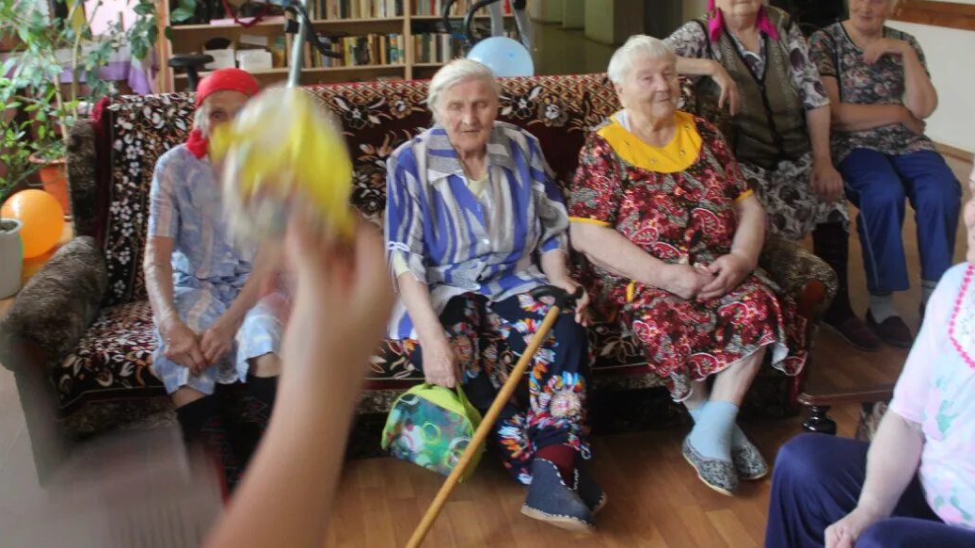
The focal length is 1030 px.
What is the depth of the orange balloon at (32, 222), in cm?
449.2
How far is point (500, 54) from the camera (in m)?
4.543
